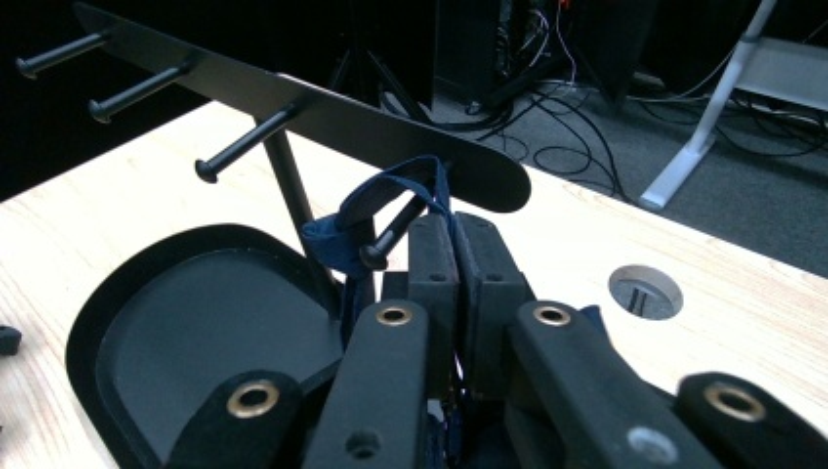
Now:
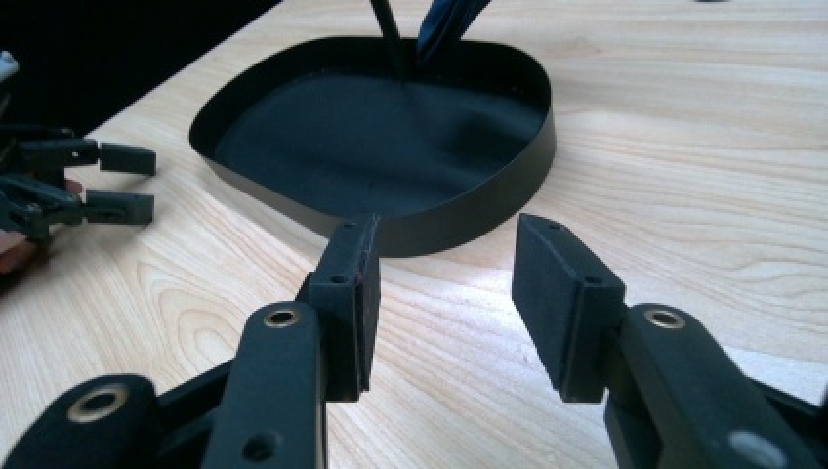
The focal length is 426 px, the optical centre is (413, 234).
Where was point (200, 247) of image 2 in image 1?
out of view
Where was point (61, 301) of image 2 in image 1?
out of view
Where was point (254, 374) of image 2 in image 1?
on the gripper
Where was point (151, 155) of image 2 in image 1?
[16, 336]
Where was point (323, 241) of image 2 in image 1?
out of view
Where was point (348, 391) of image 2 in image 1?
on the gripper
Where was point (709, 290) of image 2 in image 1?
out of view
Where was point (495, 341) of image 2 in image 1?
out of view
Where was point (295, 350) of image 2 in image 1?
on the gripper
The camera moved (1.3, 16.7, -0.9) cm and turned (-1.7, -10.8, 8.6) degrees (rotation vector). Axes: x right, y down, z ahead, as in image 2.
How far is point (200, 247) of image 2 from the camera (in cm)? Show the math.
Same point in image 1: out of view, so can't triangulate
Depth by eye: about 27.5 cm
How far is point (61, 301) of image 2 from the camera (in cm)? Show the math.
Same point in image 1: out of view, so can't triangulate
Depth by eye: about 28.5 cm
